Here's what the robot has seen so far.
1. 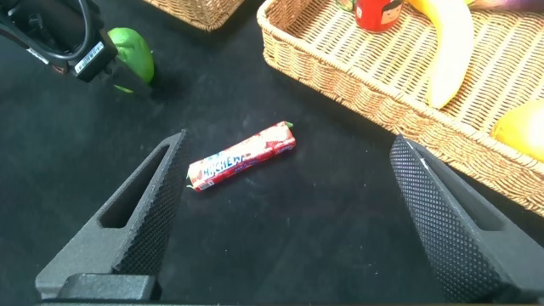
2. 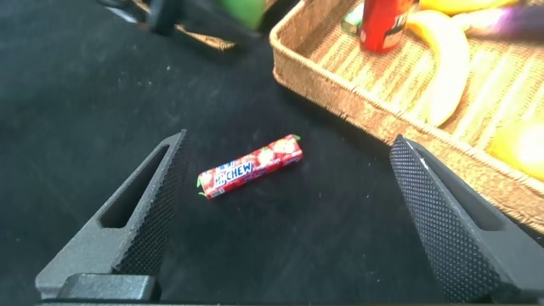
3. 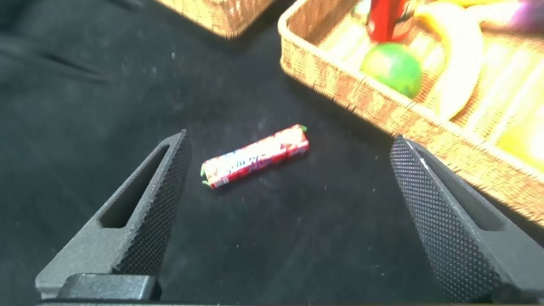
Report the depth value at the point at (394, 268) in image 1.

27.6 centimetres

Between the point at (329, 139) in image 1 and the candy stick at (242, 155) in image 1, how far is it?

10.6 centimetres

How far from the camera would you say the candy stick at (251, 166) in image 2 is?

33.0 centimetres

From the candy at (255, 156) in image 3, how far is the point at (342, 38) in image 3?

21.8 centimetres

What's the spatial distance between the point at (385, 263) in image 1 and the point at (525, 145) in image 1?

16.6 centimetres

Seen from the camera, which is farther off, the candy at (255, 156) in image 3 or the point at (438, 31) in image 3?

The point at (438, 31) in image 3

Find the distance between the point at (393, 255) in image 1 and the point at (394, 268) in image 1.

1.2 centimetres

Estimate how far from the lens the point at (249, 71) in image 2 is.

41.8 centimetres

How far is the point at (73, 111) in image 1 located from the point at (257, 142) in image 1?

26.8 centimetres

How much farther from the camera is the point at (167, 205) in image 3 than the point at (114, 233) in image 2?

2.4 centimetres

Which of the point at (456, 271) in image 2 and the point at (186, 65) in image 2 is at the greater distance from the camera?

The point at (186, 65) in image 2

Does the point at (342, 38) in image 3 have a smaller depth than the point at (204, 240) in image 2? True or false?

False

